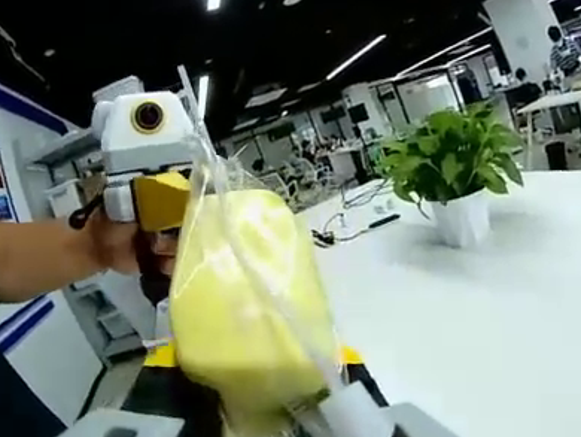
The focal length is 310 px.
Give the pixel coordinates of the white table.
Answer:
(548,339)

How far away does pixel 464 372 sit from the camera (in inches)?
13.70

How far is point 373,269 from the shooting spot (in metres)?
0.786

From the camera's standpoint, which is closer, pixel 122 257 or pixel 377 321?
pixel 122 257

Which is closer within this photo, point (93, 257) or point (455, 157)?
point (93, 257)

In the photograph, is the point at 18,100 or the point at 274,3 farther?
the point at 274,3

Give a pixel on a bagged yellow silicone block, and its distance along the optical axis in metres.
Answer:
(233,310), 0.075 metres

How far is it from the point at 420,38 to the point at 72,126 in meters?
5.788

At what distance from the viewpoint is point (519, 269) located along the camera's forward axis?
0.489 m

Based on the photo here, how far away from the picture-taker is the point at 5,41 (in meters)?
1.479

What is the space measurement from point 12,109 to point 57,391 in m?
2.344

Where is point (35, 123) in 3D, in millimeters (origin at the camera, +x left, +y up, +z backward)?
(2457, 903, -2193)

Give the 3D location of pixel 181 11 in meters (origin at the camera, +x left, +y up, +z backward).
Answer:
(1.007, 1.996, -2.408)

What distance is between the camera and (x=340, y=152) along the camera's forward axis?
18.150 feet

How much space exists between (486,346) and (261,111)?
18.402ft

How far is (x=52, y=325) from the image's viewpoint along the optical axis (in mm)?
1713

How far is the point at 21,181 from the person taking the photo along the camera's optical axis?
71.22 inches

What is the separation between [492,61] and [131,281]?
19.206 feet

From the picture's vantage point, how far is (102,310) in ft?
7.918
